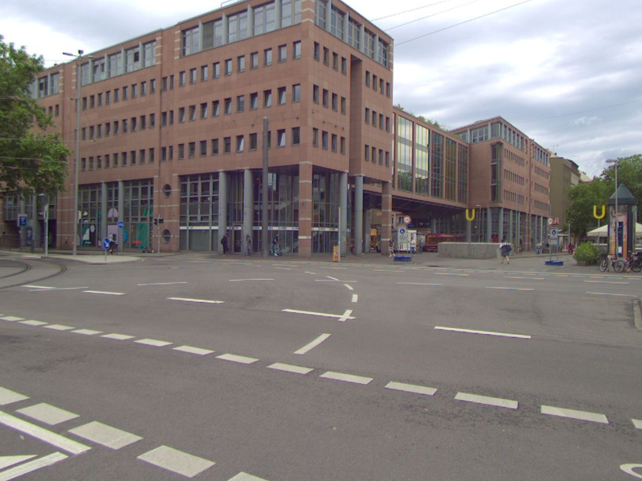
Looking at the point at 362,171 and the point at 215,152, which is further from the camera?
the point at 362,171

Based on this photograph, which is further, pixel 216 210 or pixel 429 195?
pixel 429 195

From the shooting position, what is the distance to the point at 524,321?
1019 cm

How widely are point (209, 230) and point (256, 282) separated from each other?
104 ft

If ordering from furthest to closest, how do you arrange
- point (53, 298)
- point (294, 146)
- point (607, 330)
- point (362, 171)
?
point (362, 171), point (294, 146), point (53, 298), point (607, 330)

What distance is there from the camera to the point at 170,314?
8.69 m

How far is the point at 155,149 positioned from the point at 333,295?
4024 centimetres

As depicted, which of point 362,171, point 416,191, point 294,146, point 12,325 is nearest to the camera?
point 12,325

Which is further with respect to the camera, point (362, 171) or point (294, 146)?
point (362, 171)

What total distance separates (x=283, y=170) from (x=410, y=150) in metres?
31.8

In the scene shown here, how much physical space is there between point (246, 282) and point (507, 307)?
657 cm

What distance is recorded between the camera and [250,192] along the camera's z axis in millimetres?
43702

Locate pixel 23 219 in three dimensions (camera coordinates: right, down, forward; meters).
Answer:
(-35.73, -2.42, 60.57)

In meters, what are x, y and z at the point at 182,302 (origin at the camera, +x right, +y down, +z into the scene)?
(-2.73, 1.18, 10.21)

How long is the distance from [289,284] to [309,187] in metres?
26.2

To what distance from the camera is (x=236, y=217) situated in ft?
146

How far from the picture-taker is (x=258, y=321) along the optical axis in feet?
27.6

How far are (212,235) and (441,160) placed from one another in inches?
1796

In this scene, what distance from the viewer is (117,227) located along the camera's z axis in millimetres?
51242

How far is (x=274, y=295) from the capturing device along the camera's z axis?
11.6 meters

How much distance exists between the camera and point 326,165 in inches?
1695

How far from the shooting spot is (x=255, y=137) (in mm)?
41856

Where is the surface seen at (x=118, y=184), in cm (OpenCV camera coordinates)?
(-2029, -545, 5122)
